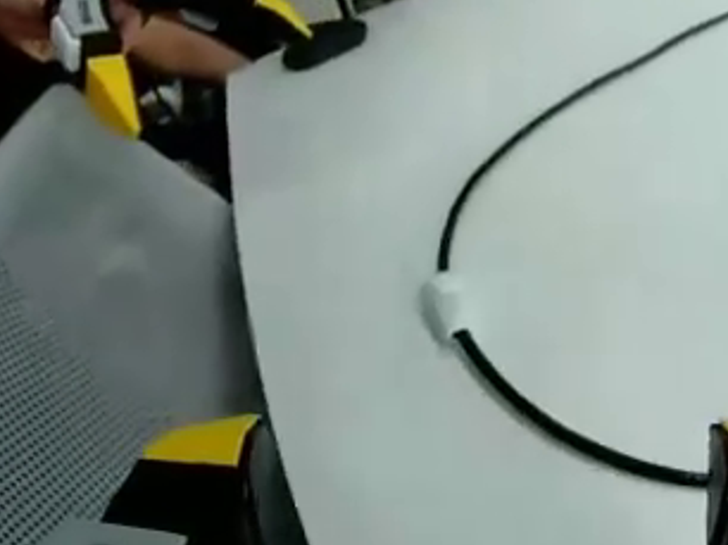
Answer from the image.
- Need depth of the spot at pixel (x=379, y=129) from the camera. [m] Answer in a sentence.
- The depth of the spot at pixel (x=379, y=129) is 0.378 m.
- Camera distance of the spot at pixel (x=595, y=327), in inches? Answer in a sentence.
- The spot at pixel (x=595, y=327) is at a depth of 8.4 in.
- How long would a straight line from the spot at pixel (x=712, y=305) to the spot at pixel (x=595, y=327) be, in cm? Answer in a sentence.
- The spot at pixel (x=712, y=305) and the spot at pixel (x=595, y=327) are 5.8 cm apart.
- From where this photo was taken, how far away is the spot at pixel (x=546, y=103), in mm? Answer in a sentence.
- The spot at pixel (x=546, y=103) is at a depth of 334 mm.
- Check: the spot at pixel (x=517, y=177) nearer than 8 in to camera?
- no
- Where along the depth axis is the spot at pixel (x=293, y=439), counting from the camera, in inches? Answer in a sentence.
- In camera coordinates, the spot at pixel (x=293, y=439) has a depth of 9.2 in.
